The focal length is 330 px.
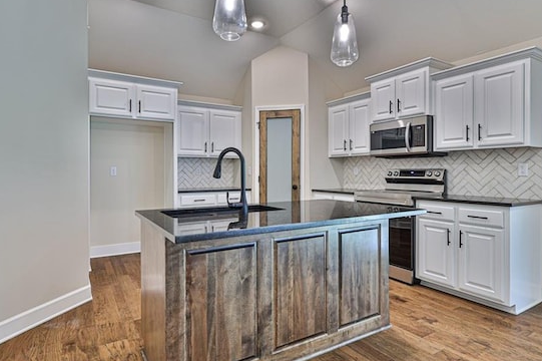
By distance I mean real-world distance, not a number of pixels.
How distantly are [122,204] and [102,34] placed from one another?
222 cm

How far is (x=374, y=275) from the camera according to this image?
235cm

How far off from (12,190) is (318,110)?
3784 millimetres

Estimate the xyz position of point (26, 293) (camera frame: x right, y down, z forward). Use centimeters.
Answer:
(-184, 85, 253)

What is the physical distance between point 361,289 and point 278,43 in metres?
3.81

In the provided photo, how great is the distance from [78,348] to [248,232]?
5.16 feet

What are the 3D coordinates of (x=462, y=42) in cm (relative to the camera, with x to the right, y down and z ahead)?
(197, -142, 344)

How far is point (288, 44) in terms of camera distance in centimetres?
483

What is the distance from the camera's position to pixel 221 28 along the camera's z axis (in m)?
2.04

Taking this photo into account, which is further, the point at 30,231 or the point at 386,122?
the point at 386,122

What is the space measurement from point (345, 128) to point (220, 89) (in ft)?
6.82

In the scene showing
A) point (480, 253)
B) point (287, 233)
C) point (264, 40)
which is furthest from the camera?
point (264, 40)

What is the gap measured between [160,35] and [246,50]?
123 centimetres

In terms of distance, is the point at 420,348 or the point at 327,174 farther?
the point at 327,174

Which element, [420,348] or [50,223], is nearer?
[420,348]

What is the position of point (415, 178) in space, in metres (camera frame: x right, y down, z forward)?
(1.72, -0.02, 4.01)

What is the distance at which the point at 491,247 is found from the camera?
2.85m

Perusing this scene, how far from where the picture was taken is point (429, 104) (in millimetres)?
3511

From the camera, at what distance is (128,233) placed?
479 cm

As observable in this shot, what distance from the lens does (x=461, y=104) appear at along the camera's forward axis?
329cm

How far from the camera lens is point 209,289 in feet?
5.57

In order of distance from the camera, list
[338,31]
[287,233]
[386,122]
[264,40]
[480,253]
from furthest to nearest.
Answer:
[264,40]
[386,122]
[480,253]
[338,31]
[287,233]

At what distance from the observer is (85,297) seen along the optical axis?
9.95 ft
